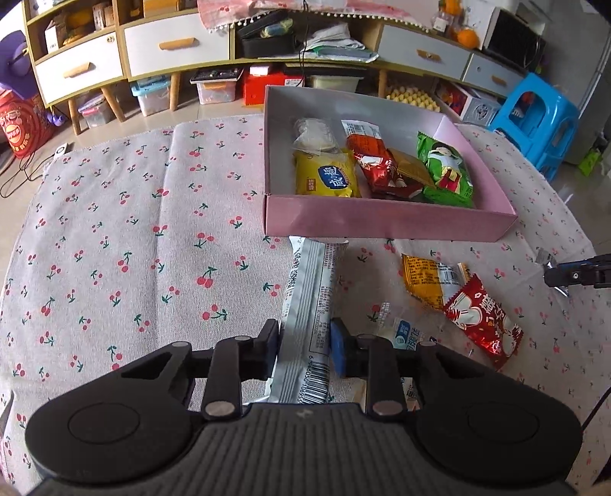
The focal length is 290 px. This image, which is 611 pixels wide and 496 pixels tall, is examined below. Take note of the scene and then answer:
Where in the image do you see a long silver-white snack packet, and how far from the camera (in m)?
(311, 290), 0.153 m

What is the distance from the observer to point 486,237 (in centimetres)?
25.2

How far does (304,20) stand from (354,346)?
1.105 metres

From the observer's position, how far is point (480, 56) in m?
0.852

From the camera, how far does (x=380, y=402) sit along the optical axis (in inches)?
2.44

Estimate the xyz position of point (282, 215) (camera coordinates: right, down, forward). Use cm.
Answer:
(-1.5, -3.1, 20.3)

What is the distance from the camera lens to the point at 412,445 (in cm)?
4.7

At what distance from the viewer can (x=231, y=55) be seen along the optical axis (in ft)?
2.529

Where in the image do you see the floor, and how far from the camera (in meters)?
(227, 109), 0.931 meters

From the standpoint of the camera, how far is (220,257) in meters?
0.212

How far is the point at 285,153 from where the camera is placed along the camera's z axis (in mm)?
284

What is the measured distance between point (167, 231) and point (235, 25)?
87.6 cm

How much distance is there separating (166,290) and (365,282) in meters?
0.149

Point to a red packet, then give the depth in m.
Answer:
[481,324], 0.182 m

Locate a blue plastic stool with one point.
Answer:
(535, 118)

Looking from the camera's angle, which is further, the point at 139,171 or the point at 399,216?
the point at 139,171

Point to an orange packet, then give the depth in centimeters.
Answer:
(428, 281), 20.8 centimeters

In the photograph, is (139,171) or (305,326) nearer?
(305,326)

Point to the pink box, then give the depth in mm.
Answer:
[382,225], 223 mm

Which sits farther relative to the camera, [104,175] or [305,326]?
[104,175]

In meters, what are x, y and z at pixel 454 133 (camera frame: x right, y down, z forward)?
(0.203, -0.169, 0.315)

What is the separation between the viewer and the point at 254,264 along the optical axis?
0.693 ft

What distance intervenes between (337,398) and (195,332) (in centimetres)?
10.2
